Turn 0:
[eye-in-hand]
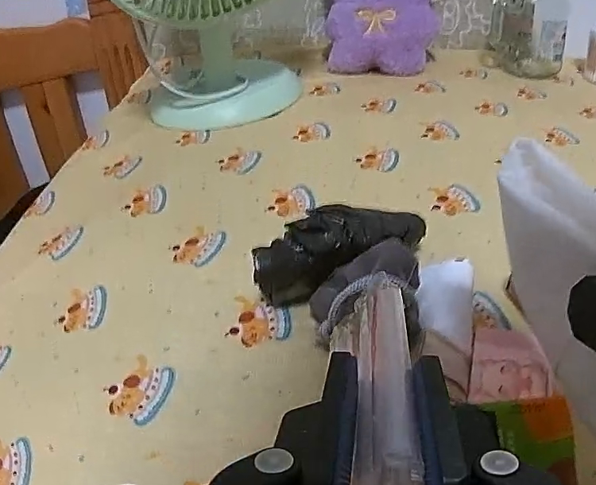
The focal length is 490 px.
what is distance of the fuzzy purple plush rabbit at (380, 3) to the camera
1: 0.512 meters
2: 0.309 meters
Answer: 1
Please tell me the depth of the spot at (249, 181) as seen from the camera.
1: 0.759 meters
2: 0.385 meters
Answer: 2
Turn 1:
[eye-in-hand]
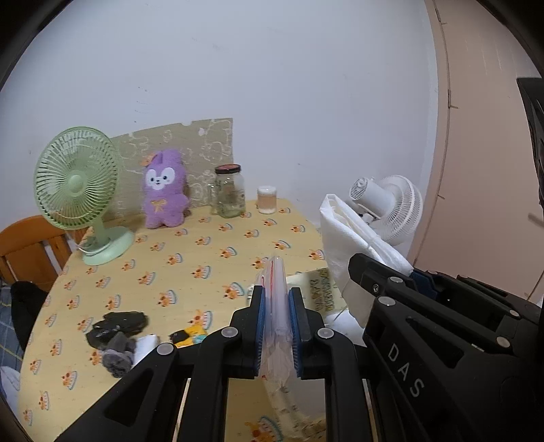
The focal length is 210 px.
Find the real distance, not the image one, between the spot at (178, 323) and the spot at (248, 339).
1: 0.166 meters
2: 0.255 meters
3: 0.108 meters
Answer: 2
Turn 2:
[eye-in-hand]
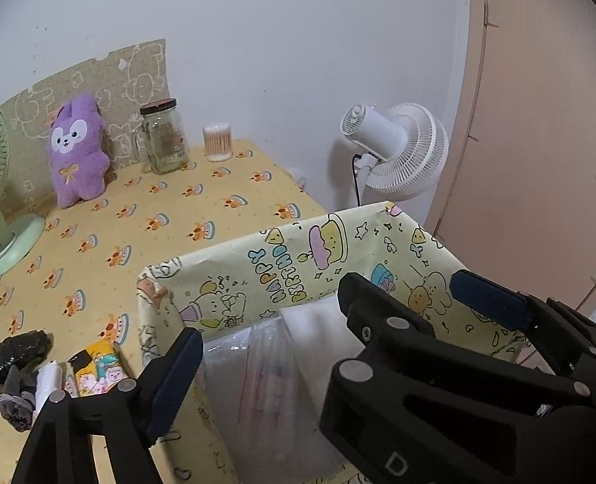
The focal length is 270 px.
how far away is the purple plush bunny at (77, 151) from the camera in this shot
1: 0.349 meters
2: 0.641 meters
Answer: 1
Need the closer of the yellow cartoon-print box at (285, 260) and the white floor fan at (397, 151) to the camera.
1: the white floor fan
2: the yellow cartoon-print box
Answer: 2
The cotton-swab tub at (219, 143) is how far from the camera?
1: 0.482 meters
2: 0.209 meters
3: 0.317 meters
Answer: 1
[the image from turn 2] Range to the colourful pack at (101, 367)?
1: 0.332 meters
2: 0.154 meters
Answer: 2
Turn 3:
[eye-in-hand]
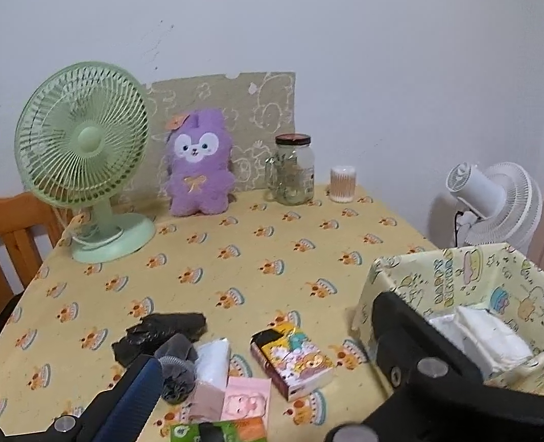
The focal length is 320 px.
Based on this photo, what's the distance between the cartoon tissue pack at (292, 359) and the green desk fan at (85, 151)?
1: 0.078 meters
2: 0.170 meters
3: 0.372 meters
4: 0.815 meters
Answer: 3
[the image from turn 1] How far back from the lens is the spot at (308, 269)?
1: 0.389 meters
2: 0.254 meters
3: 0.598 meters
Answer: 1
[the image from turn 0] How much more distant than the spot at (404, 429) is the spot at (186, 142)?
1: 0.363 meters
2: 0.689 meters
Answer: 1
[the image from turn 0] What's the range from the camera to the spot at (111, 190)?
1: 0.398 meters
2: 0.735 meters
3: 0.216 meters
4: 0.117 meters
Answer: 1
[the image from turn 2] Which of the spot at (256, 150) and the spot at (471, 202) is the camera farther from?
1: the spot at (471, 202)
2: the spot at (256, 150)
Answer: 1
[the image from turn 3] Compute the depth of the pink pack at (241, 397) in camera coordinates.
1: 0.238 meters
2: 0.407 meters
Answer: 1
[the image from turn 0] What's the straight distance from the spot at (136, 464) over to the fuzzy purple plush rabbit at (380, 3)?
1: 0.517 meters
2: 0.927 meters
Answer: 1
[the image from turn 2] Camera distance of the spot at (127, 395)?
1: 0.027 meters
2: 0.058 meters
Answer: 2
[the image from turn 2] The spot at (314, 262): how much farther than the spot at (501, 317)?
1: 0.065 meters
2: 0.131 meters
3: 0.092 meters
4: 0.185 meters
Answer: 3
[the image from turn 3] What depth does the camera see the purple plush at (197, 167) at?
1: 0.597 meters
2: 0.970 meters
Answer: 1
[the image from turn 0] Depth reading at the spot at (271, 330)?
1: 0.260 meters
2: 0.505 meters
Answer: 1
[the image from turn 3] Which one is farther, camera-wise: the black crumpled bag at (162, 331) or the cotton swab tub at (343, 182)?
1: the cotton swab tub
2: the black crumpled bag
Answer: 1
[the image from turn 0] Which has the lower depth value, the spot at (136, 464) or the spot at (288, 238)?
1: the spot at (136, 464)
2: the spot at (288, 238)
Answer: 1
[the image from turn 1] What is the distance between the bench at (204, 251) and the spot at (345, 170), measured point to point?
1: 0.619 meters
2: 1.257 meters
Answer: 1
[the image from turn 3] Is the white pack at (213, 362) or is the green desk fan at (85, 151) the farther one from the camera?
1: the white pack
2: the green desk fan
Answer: 2
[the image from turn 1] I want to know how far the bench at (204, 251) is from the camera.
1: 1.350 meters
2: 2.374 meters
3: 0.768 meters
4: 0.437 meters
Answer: 4
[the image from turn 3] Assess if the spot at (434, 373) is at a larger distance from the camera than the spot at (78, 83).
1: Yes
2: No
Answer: 2
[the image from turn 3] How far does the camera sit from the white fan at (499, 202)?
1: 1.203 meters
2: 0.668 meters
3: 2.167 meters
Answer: 2
